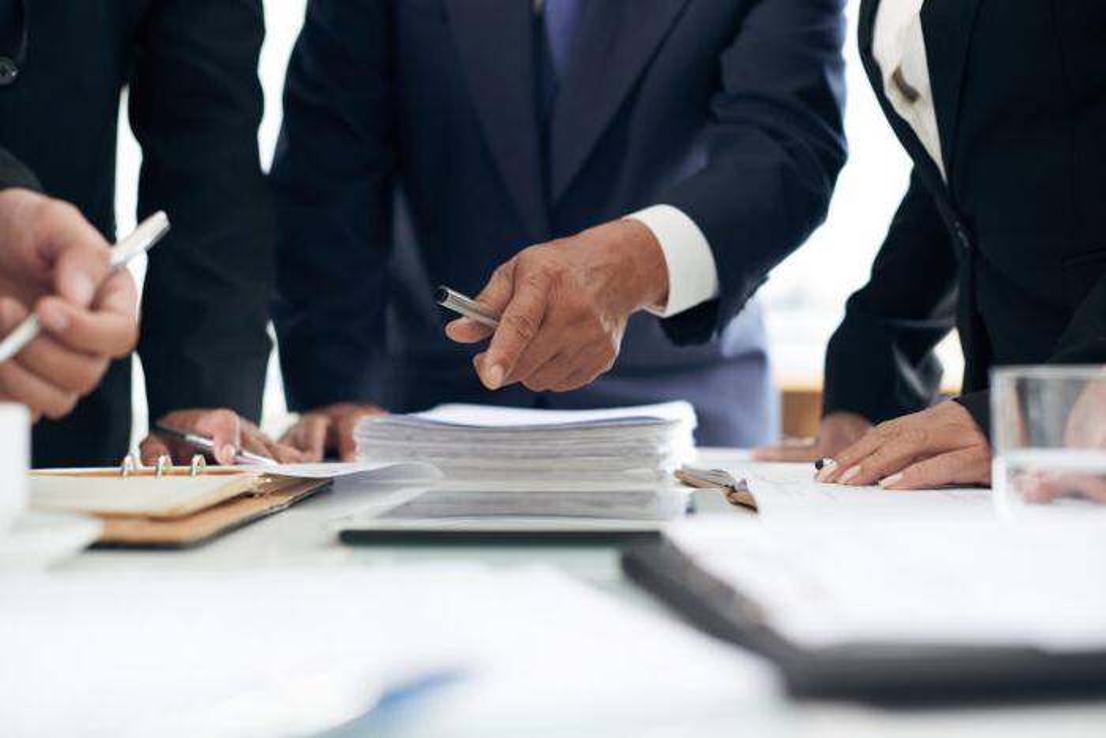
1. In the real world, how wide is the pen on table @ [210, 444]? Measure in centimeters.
0.9 centimeters
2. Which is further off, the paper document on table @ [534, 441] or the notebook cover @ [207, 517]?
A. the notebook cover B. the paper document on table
B
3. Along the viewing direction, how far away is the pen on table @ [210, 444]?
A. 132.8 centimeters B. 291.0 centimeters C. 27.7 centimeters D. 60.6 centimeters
A
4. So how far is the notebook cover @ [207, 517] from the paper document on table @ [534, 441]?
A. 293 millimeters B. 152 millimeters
A
